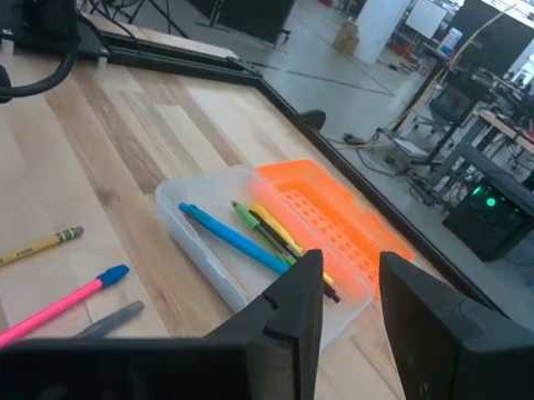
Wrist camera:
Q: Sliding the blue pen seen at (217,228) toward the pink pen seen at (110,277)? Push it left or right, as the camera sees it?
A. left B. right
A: A
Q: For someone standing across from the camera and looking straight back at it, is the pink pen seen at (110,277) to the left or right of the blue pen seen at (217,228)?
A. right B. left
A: A
